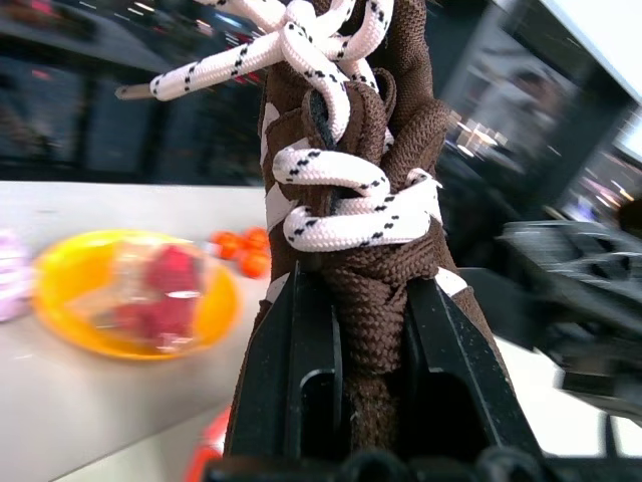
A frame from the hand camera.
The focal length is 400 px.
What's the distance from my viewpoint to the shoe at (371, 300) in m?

0.068 m

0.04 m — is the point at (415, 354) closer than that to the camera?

No

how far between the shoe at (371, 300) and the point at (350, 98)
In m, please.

0.039 m

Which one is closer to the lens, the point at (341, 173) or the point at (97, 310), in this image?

The point at (341, 173)

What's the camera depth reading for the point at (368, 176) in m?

0.069 m

